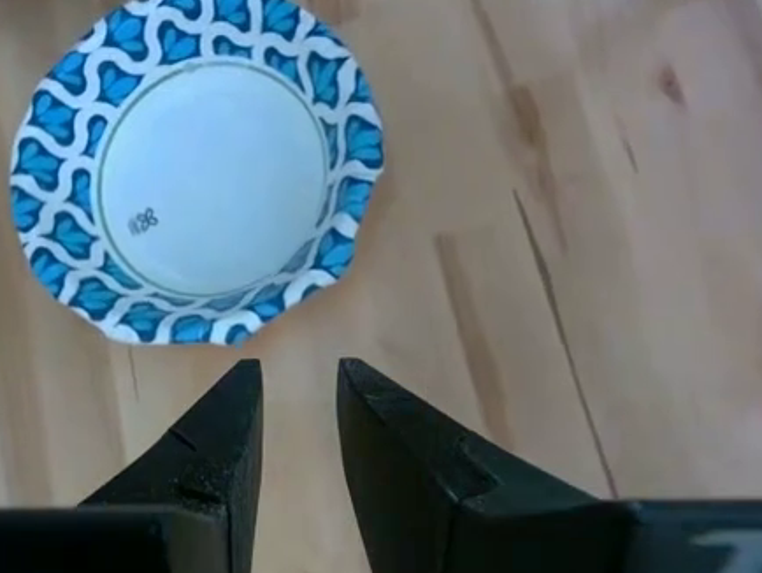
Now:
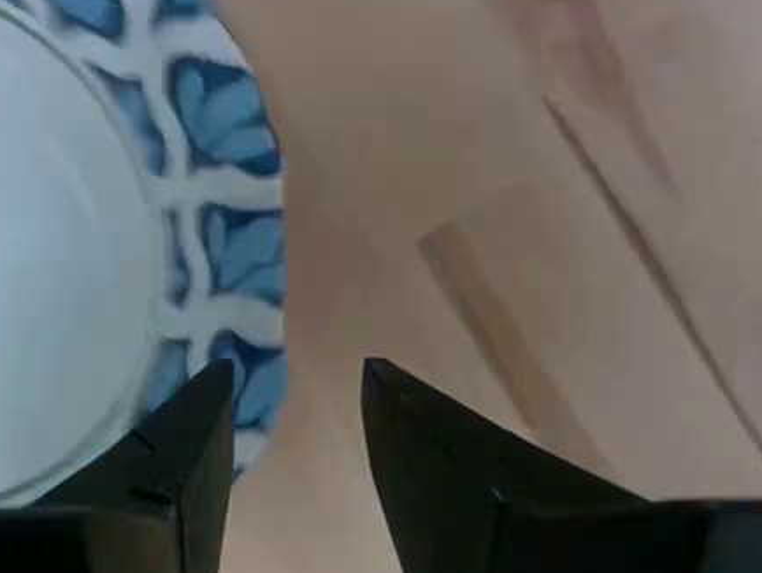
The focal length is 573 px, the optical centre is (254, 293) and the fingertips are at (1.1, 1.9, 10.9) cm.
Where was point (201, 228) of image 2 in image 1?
[339, 188]
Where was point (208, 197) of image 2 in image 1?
[346, 174]
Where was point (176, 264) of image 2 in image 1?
[324, 208]
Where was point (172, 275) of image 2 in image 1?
[320, 214]
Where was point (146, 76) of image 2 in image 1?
[339, 123]
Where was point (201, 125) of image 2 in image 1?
[352, 143]
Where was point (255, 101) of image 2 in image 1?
[377, 139]
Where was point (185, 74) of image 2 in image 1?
[352, 122]
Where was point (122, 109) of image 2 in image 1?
[326, 138]
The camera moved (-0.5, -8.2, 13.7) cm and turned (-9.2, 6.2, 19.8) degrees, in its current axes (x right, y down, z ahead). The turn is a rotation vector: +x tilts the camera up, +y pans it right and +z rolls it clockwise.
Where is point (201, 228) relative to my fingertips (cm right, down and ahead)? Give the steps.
In image 1: (339, 188)
Lens distortion: small
With the camera's turn undone = (339, 188) rotated by (9.2, -6.2, -19.8) degrees = (222, 79)
Shift in y = 79 - 228 = -149 px
Pixels from centre = 79 - 293 = -214 px
Depth = (focal length * move down - pixels from centre * move ahead) / shift = (573 * (-8.2) - (-214) * 13.7) / (-149) = (-4698.6 - (-2931.8)) / (-149) = -1766.8 / (-149) = 11.9 cm
Right of the camera = (x - centre x) * depth / focal length = (201 - 254) * 11.9 / 573 = -1.1 cm
Down from the camera = (y - centre y) * depth / focal length = (228 - 293) * 11.9 / 573 = -1.3 cm
From the fingertips = (right, down, depth) - fingertips = (-1.1, -1.3, 11.9) - (1.1, 1.9, 10.9) = (-2.2, -3.2, 1.0) cm
Would closing now pinch that exact spot? no
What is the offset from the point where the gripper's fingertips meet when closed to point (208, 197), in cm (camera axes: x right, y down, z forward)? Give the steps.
In image 1: (346, 174)
Lens distortion: small
With the camera's turn undone = (346, 174) rotated by (9.2, -6.2, -19.8) degrees = (224, 62)
Shift in y = 62 - 197 = -135 px
Pixels from centre = 62 - 293 = -231 px
Depth = (focal length * move down - pixels from centre * move ahead) / shift = (573 * (-8.2) - (-231) * 13.7) / (-135) = (-4698.6 - (-3164.7)) / (-135) = -1533.9 / (-135) = 11.4 cm
Right of the camera = (x - centre x) * depth / focal length = (208 - 254) * 11.4 / 573 = -0.9 cm
Down from the camera = (y - centre y) * depth / focal length = (197 - 293) * 11.4 / 573 = -1.9 cm
From the fingertips = (right, down, depth) - fingertips = (-0.9, -1.9, 11.4) - (1.1, 1.9, 10.9) = (-2.0, -3.8, 0.5) cm
Would closing now pinch that exact spot? no
